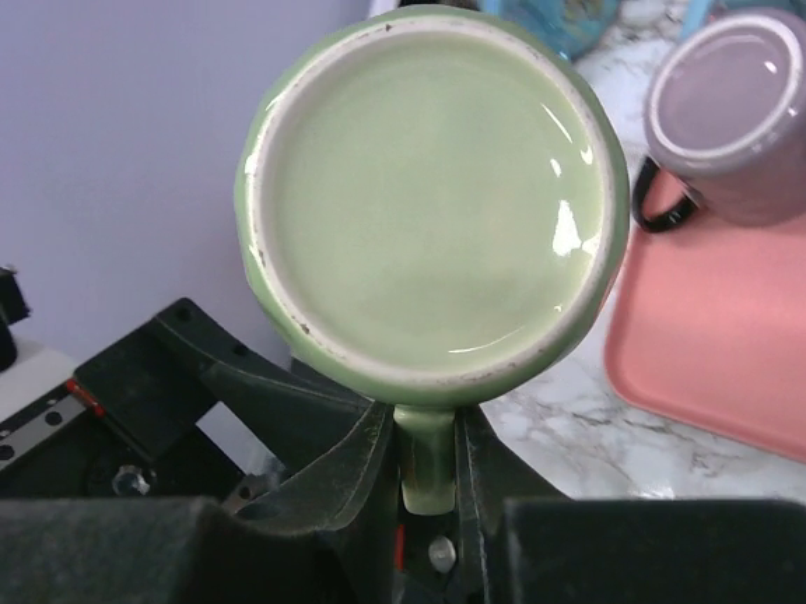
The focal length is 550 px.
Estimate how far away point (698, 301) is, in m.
0.343
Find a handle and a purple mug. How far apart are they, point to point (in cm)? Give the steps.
Handle: at (426, 453), depth ≈ 12.2 cm
Purple mug: at (742, 118), depth ≈ 25.5 cm
Offset in the image plane ≈ 19.2 cm
Depth offset = 25.5 − 12.2 = 13.3 cm
Distance = √(offset in the image plane² + depth offset²) = √(19.2² + 13.3²) = 23.4 cm
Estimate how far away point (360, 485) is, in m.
0.086
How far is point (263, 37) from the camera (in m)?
0.625
